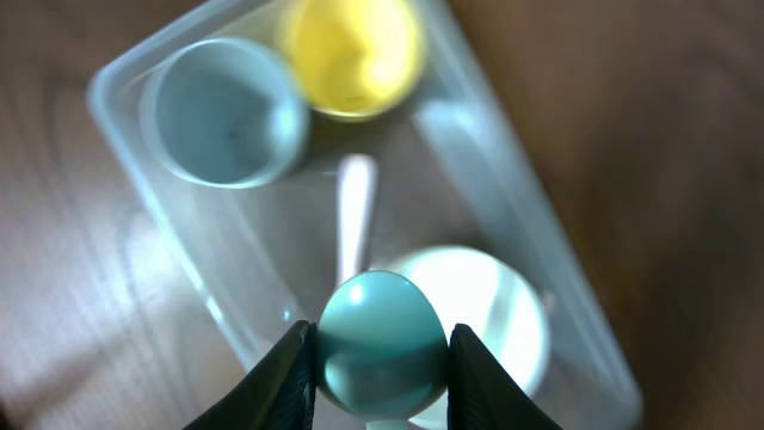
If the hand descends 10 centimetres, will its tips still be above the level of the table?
Yep.
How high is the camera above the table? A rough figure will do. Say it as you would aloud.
Thirty-one centimetres.
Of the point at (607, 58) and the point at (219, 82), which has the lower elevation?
The point at (607, 58).
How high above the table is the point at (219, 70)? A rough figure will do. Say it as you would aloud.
Nine centimetres.
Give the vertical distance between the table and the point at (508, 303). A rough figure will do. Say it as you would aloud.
Seven centimetres.
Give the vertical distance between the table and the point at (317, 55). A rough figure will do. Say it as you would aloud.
Seven centimetres.
